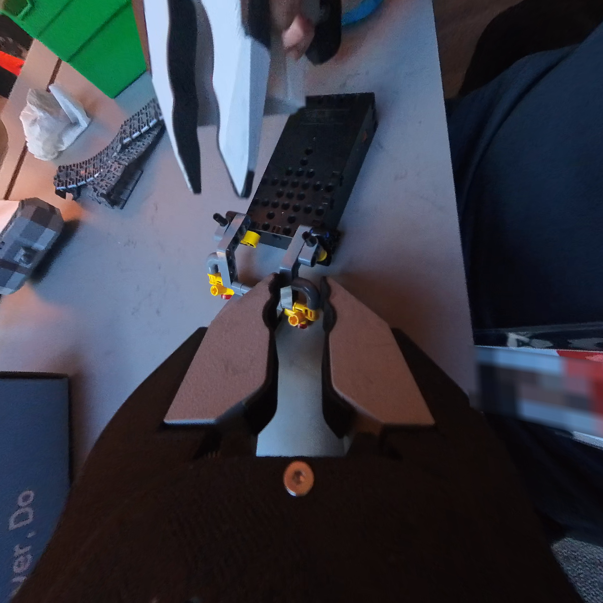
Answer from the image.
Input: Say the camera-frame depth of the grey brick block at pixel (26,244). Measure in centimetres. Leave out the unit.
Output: 26.2
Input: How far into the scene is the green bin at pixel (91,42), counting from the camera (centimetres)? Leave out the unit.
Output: 28.7
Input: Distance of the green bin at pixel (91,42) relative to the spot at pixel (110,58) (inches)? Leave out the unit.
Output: 0.7
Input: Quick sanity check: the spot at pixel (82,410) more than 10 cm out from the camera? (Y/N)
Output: Y
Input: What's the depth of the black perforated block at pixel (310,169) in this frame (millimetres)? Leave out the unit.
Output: 161
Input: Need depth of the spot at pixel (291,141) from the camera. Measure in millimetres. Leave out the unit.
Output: 172
